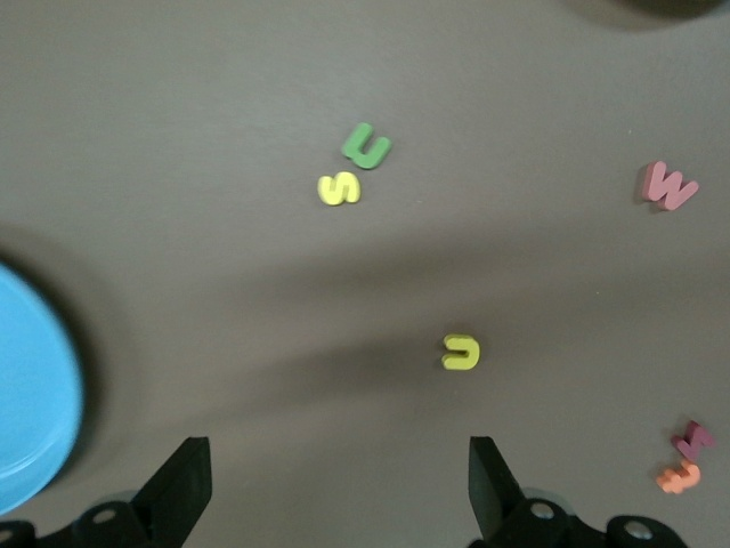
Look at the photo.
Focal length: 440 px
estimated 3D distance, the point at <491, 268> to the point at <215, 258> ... 0.186 m.
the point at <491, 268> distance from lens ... 0.304 m.
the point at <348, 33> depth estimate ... 0.270 m.
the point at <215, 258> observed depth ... 0.292 m.
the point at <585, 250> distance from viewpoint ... 0.305 m.
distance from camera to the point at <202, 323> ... 0.300 m.
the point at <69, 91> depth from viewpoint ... 0.267 m.
